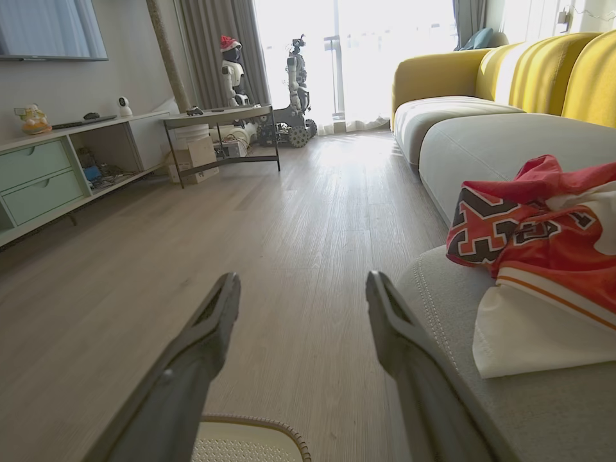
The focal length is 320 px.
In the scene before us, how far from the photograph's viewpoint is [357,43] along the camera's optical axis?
3610mm

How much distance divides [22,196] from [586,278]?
1.935 meters

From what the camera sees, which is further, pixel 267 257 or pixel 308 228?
pixel 308 228

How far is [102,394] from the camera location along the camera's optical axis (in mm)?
731

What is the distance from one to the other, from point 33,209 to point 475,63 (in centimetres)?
307.4

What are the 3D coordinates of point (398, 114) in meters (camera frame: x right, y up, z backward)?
(0.706, 0.908, -2.515)

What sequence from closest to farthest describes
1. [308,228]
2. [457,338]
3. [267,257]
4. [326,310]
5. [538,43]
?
[457,338]
[326,310]
[267,257]
[308,228]
[538,43]

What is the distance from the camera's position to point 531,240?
287 mm

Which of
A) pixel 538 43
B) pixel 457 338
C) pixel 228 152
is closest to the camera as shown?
pixel 457 338

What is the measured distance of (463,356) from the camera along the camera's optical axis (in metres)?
0.304

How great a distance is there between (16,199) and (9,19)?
3.611 feet

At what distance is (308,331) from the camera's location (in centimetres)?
85.4

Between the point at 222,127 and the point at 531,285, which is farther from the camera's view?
the point at 222,127

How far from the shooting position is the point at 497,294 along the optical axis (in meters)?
0.308

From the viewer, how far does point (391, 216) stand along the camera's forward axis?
58.19 inches

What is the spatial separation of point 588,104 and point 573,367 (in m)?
1.484

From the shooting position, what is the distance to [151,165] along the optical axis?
228.3 cm

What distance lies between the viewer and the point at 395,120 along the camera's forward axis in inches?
106.59

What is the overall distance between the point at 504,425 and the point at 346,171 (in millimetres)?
2124

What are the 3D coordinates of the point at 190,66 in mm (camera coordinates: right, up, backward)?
(-1350, 1885, -3608)

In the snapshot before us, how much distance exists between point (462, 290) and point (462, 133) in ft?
3.300

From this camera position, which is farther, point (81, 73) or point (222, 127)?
point (222, 127)

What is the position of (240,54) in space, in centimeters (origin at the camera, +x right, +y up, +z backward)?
(-75.8, 199.3, -357.1)
